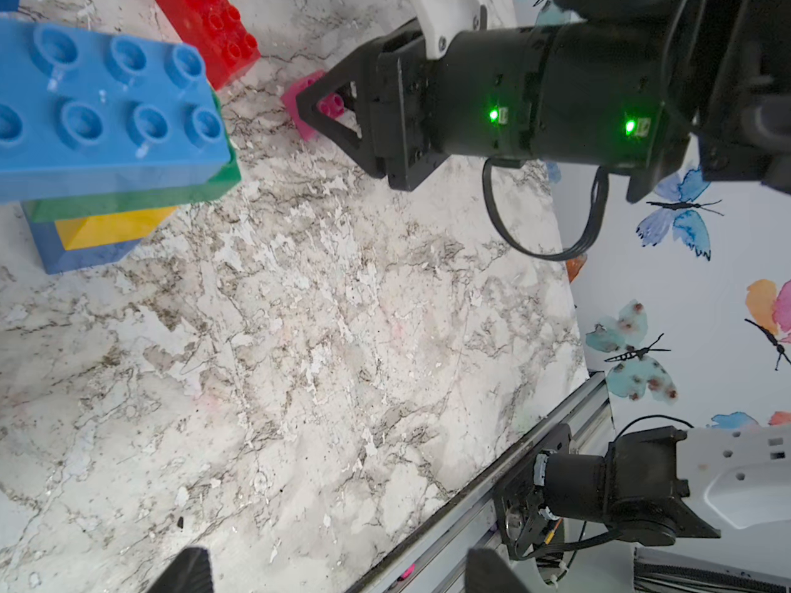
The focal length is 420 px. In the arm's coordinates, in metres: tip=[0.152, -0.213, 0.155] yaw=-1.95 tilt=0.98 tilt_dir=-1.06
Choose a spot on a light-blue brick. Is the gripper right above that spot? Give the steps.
Light-blue brick: at (72, 111)
Where the gripper would land: (124, 497)
Offset right in the picture ≈ -0.058 m
Offset up in the picture ≈ 0.095 m
Picture right, in the arm's axes = (cos(yaw), sin(yaw)) = (cos(-1.95), sin(-1.95)) = (-0.370, -0.929)
Picture up, in the arm's axes = (-sin(yaw), cos(yaw)) = (0.929, -0.370)
Move = offset right * picture right + offset up * picture up = -0.058 * (-0.370, -0.929) + 0.095 * (0.929, -0.370) = (0.110, 0.019) m
New position = tip + move = (0.152, -0.213) + (0.110, 0.019) = (0.262, -0.194) m
Length of the move = sqrt(0.110^2 + 0.019^2) = 0.112 m
Lined up (within 0.02 m)? 0.112 >= 0.02, so no
